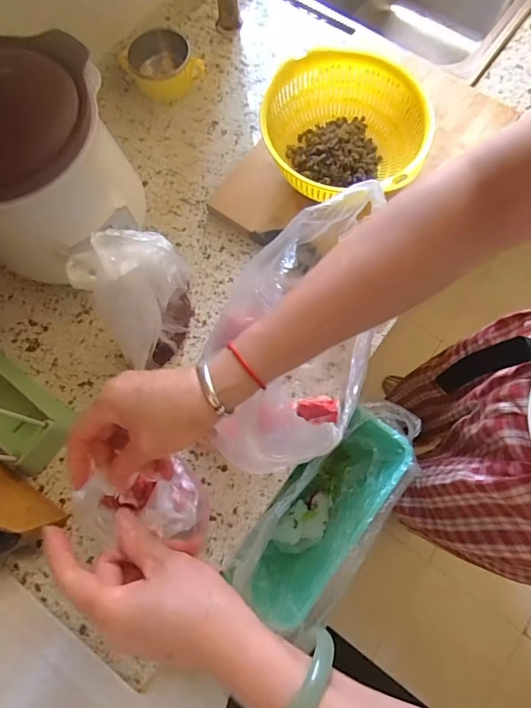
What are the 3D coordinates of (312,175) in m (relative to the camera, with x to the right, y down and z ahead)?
(0.066, -0.247, 0.578)

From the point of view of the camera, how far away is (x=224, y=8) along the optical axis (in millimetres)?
666

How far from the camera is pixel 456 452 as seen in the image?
65.1 cm

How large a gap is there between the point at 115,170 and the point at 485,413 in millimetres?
554

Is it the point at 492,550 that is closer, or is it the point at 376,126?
the point at 492,550

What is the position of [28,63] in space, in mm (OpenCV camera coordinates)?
(-234, -287, 420)

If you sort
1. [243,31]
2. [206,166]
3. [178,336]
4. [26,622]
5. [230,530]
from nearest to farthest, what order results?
[26,622] < [230,530] < [178,336] < [206,166] < [243,31]

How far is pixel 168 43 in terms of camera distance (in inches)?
25.30

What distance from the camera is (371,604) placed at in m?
1.233

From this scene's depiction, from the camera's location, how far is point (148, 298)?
1.439ft

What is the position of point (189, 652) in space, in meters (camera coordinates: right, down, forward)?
(-0.045, 0.178, 0.252)

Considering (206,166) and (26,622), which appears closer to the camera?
(26,622)

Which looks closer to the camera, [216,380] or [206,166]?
[216,380]

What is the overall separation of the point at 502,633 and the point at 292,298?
1350 mm

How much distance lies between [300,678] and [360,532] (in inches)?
12.39

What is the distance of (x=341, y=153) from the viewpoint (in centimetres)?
55.8

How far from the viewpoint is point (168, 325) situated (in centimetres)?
53.7

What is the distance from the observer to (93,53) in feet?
2.159

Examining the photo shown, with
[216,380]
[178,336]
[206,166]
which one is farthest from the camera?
[206,166]

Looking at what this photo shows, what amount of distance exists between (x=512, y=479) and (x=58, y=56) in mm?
620

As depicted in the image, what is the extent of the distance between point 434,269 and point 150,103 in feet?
1.958

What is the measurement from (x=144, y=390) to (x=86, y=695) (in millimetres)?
304

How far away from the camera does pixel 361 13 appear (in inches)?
38.00
